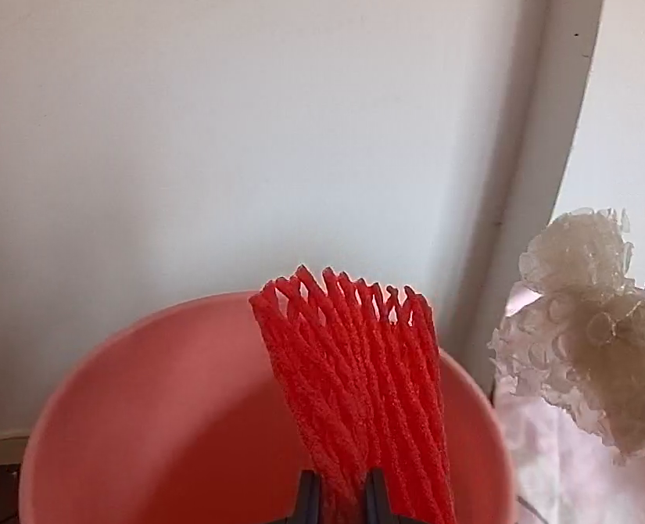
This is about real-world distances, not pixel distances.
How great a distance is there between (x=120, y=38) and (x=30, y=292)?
353 mm

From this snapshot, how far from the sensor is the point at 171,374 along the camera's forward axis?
0.882 feet

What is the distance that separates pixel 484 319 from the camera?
756mm

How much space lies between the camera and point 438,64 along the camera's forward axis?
55.7 centimetres

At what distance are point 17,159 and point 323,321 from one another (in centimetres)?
52.9

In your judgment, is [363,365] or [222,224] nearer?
[363,365]

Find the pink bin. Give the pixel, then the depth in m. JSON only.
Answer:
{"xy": [129, 459], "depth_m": 0.247}

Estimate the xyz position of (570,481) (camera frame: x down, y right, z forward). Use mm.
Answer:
(113, 135, 214)

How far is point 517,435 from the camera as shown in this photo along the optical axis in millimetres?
238

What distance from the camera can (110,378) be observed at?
0.237 m

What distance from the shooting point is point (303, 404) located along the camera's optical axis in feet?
0.390

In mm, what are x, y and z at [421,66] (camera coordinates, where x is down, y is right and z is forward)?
(-247, 117, 554)

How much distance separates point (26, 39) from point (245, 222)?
364 mm

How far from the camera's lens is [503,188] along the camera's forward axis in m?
0.669

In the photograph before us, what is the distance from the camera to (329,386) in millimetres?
123

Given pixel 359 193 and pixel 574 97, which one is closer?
pixel 574 97

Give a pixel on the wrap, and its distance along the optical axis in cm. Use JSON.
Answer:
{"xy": [590, 342], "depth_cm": 12.5}

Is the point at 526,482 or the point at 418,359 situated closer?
the point at 418,359

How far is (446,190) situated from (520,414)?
0.447 metres

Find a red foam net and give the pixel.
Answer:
[360,381]
